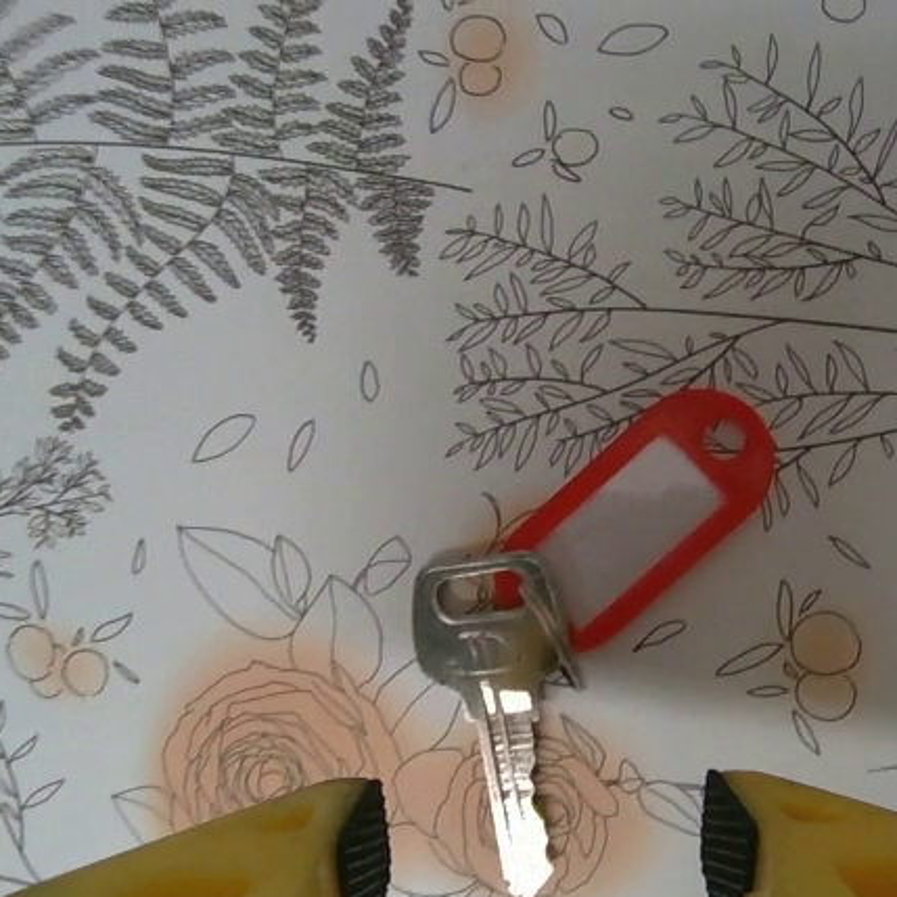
If I flick the red plastic tag at [649, 513] sideways toward whichever left-or-right border of the image is closest, does it go right or left? Return JSON. -> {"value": "right"}
Which is safer from a crop that removes the top part of the photo, the red plastic tag at [649, 513] or the red-tagged key at [488, 670]? Return JSON. -> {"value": "the red-tagged key"}
If this photo were mirrored horizontally, which would appear on the left, the red-tagged key at [488, 670] or the red plastic tag at [649, 513]? Return JSON. -> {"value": "the red plastic tag"}
If a loop walks image rows from top to bottom, which of the red plastic tag at [649, 513] or the red-tagged key at [488, 670] does it hit first? Return JSON. -> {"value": "the red plastic tag"}
